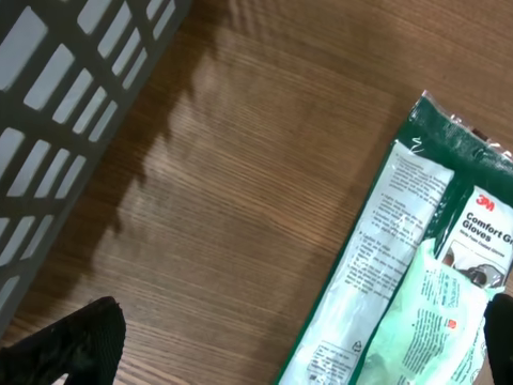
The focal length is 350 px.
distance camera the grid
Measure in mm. 134 mm
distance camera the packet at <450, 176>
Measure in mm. 271 mm
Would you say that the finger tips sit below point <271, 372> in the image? no
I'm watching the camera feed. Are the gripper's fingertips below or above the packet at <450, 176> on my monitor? below
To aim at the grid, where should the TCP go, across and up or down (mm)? 95 mm left, 62 mm up
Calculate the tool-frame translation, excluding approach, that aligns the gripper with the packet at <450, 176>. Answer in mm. 114 mm right, 35 mm down
